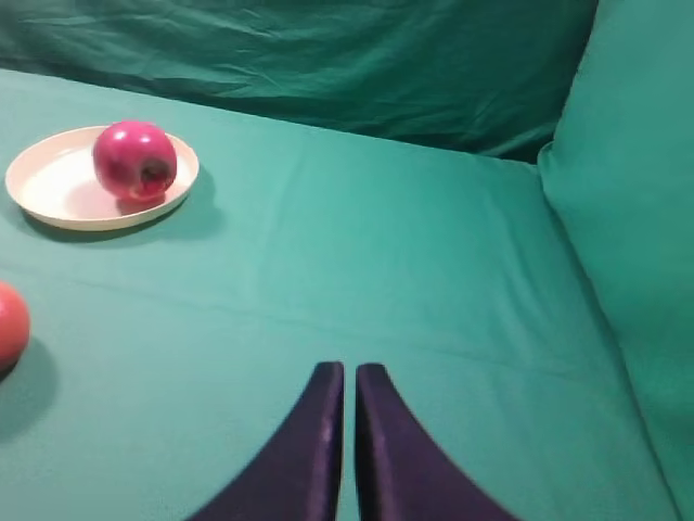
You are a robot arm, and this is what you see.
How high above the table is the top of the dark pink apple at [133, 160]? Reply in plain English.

Measured up from the table, the highest point of the dark pink apple at [133, 160] is at 8.6cm.

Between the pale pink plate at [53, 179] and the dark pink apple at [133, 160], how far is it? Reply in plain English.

distance from the dark pink apple at [133, 160] to the pale pink plate at [53, 179] is roughly 12.9cm

